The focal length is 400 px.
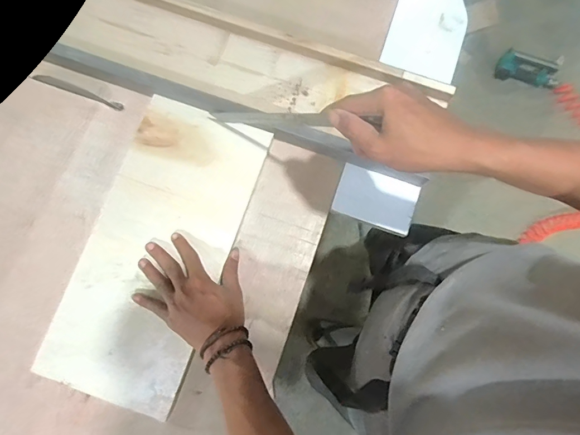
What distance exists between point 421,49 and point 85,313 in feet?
2.164

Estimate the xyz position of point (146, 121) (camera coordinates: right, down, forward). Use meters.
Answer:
(-0.215, -0.145, 0.600)

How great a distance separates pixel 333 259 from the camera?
1.498 metres

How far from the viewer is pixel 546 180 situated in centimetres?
33.1

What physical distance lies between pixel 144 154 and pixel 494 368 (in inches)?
20.24

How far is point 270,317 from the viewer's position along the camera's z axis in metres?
0.569

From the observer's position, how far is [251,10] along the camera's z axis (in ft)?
2.231

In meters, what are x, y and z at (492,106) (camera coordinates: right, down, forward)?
(0.868, -0.478, 1.713)

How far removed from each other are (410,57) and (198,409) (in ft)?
2.077

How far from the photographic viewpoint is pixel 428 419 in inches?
13.03

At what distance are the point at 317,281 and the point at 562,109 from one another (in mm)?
1287

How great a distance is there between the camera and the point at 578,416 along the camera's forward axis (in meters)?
0.207

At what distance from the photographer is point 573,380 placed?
8.67 inches

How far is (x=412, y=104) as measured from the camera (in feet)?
1.167

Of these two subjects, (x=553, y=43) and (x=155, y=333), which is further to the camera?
(x=553, y=43)

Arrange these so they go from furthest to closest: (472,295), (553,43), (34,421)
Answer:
(553,43) > (34,421) > (472,295)

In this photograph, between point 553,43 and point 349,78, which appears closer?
point 349,78

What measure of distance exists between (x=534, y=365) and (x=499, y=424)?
0.046 m

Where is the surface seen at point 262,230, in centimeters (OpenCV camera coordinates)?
(-4.0, 1.9, 59.1)

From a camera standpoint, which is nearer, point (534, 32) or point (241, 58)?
point (241, 58)

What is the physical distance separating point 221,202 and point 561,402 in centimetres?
45.9

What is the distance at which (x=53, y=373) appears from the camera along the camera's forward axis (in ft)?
1.724

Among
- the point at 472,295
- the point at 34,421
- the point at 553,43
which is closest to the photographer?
the point at 472,295
